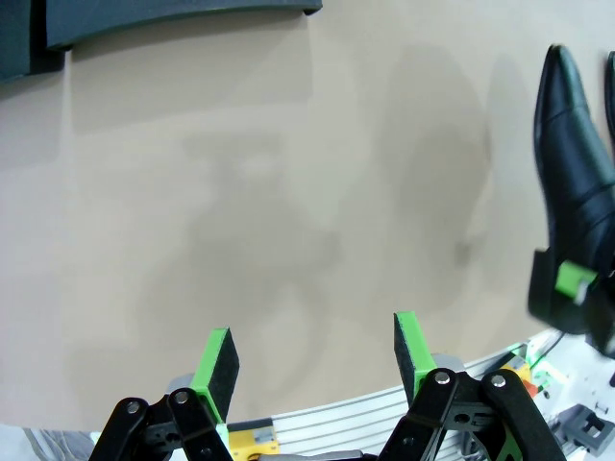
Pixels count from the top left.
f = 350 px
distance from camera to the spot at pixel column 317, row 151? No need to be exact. roughly 0.30 metres
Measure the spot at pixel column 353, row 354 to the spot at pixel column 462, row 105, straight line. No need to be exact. roughly 0.29 metres
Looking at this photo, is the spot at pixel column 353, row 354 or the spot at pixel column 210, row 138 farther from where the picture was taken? the spot at pixel column 353, row 354
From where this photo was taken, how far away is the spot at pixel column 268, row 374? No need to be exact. roughly 0.33 metres
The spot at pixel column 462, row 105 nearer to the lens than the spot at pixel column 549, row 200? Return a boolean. false
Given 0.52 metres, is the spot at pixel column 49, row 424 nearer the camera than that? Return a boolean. true
